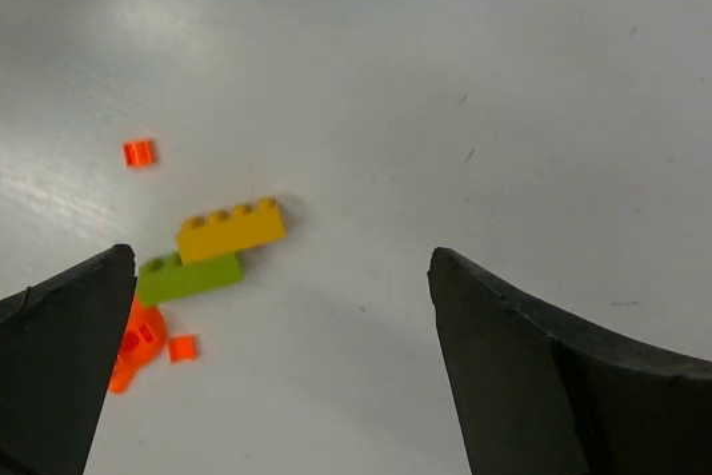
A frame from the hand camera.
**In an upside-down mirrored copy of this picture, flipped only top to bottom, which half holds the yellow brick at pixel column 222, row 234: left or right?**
left

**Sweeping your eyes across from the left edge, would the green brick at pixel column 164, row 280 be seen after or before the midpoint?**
before

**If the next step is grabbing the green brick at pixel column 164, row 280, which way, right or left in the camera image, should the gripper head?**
left

